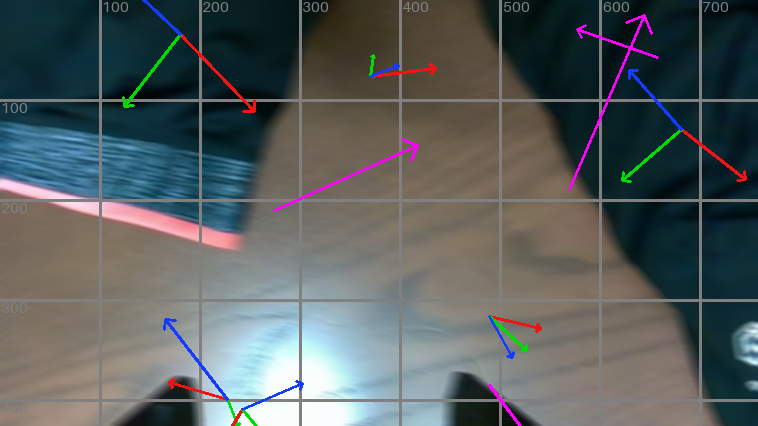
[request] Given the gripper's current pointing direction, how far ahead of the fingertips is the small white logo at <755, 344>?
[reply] around 0.116m
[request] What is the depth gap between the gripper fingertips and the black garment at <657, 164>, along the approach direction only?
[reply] around 0.149m
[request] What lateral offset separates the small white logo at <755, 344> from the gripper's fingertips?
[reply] right by 0.222m
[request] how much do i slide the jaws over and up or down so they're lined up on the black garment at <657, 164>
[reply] right by 0.168m and up by 0.016m
